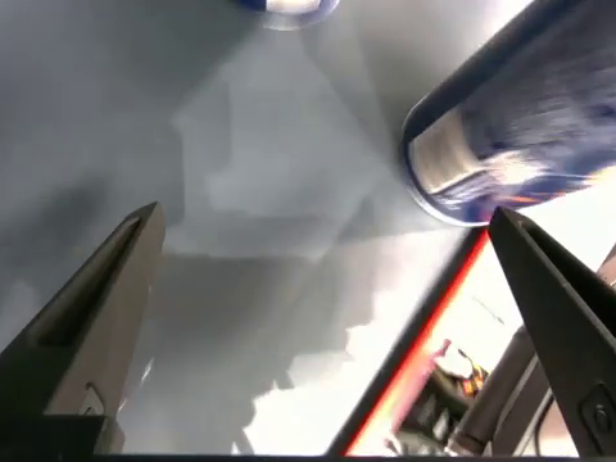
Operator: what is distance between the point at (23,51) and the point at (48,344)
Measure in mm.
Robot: 151 mm
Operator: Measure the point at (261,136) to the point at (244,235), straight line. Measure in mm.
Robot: 45 mm
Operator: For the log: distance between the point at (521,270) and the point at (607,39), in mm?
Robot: 56 mm
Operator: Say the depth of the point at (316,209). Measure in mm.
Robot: 185 mm
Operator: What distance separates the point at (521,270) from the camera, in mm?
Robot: 112 mm
